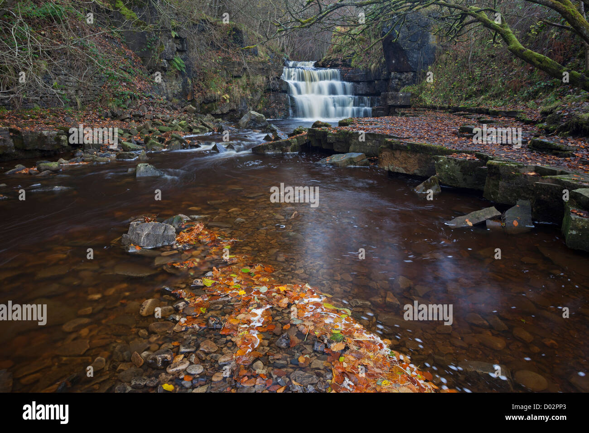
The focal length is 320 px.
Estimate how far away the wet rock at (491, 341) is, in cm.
292.0
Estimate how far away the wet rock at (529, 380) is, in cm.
252.5
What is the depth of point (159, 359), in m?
2.582
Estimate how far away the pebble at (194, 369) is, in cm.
247.9
